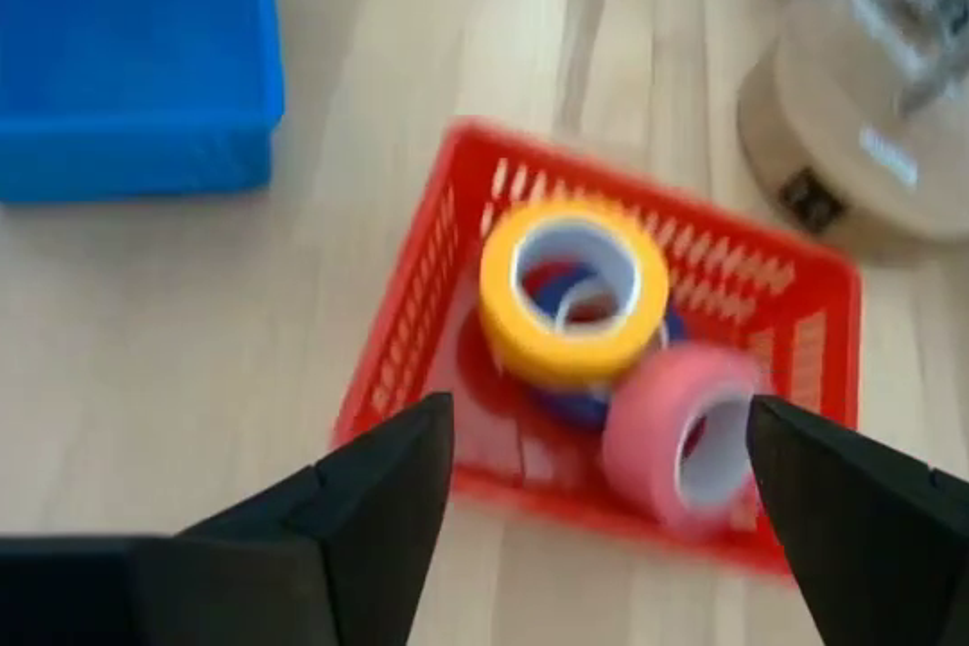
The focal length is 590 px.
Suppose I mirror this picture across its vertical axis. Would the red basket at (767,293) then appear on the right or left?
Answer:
left
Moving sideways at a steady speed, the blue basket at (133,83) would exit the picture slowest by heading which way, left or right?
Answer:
right
